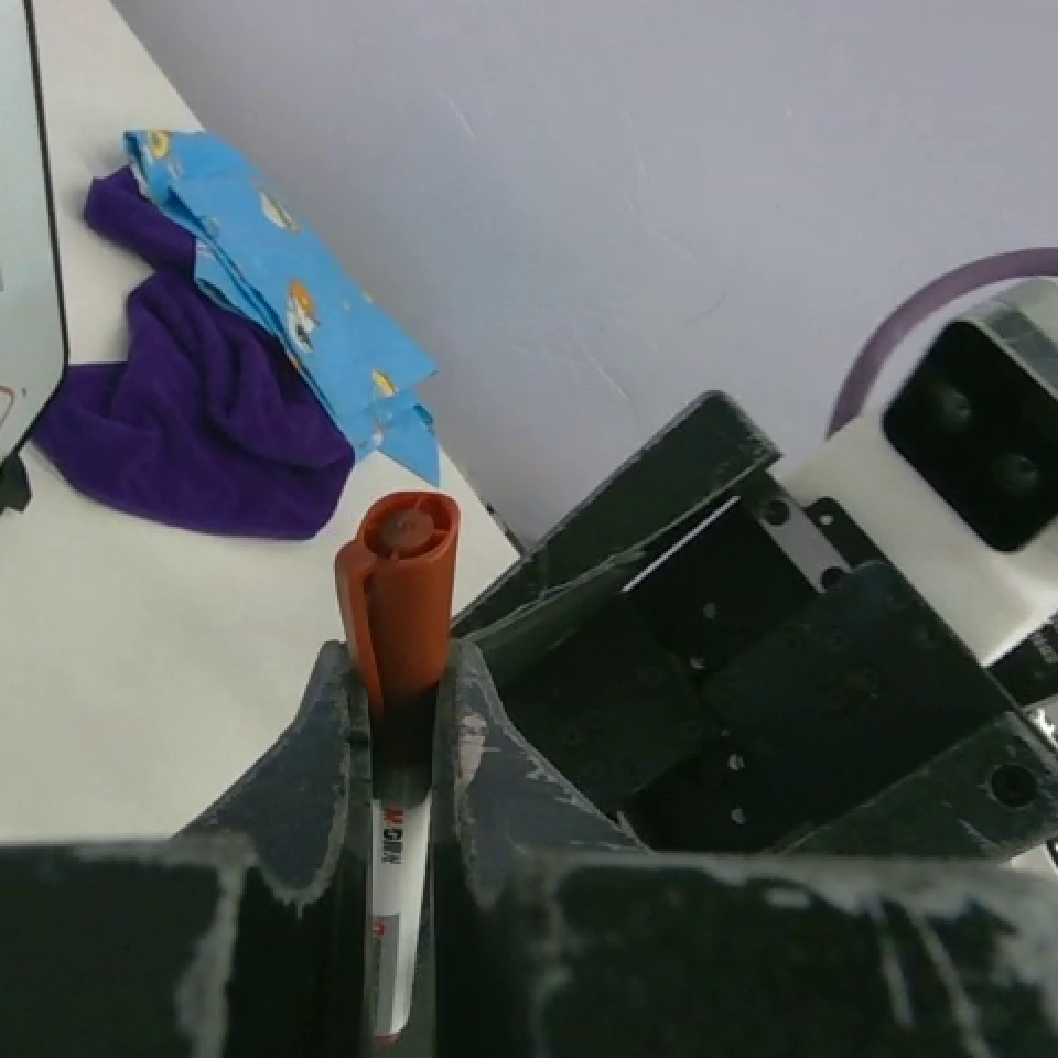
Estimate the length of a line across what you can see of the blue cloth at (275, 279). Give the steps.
Actual size ≈ 33.7 cm
Edge pixels: (138, 133), (438, 453)
Apparent size = √((438 - 138)² + (453 - 133)²) = 439 px
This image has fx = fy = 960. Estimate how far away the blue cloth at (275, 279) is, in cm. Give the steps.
Depth = focal length · actual size / apparent size = 960 · 33.7 / 439 = 73.7 cm
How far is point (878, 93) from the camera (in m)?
0.67
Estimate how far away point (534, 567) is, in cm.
20.4
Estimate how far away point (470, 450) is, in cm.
91.1
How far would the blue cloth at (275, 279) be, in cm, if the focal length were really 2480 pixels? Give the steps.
Depth = focal length · actual size / apparent size = 2480 · 33.7 / 439 = 190.4 cm
